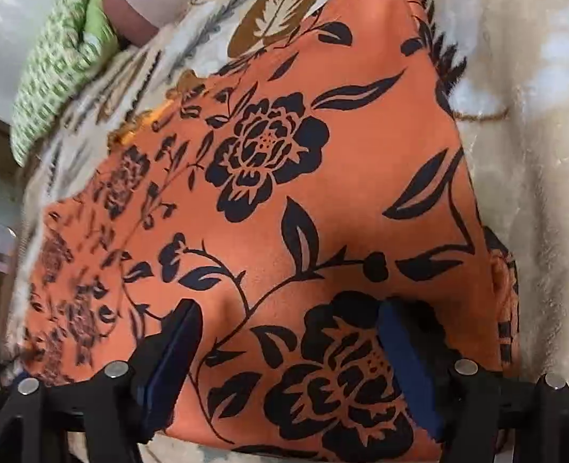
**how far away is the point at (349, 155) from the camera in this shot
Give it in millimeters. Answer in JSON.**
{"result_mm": 131}

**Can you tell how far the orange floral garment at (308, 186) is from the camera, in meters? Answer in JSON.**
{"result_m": 0.139}

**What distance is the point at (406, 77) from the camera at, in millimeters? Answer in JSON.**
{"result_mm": 123}

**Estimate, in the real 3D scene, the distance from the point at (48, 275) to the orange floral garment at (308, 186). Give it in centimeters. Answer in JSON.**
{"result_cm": 36.7}

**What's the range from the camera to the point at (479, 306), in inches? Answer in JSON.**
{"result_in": 3.5}

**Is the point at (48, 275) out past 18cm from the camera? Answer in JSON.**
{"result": true}

